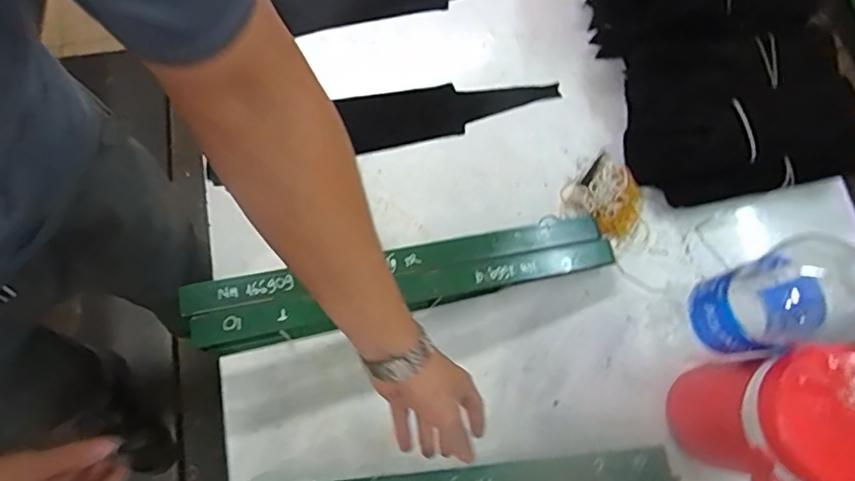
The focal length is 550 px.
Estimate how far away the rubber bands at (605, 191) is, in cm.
71.6
